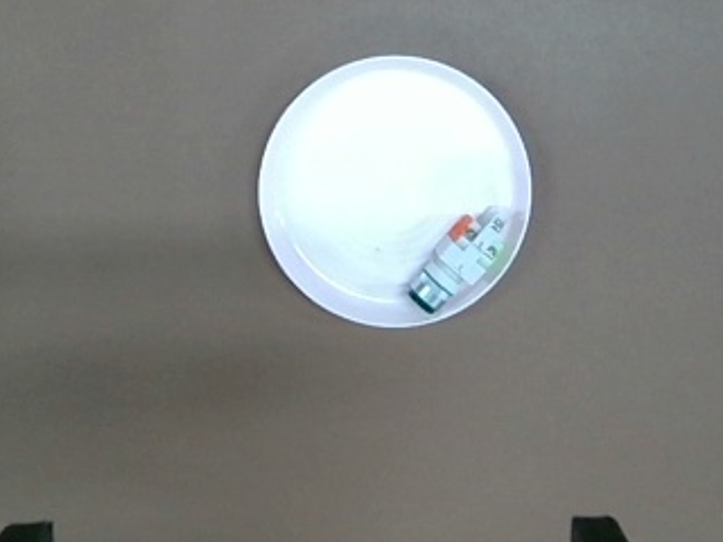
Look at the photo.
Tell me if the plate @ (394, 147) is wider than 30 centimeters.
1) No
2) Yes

1) No

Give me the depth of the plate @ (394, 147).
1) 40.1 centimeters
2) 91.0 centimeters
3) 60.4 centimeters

3) 60.4 centimeters

